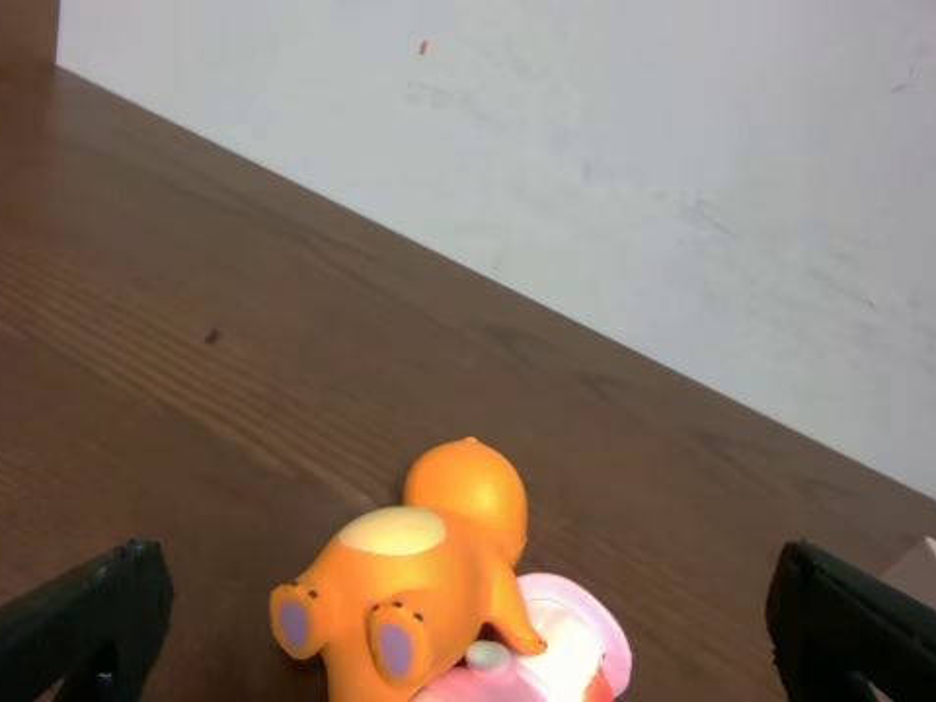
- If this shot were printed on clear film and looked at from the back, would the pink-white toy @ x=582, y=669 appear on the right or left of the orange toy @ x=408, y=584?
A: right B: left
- B: left
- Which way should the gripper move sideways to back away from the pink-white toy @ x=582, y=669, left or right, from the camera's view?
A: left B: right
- A: left
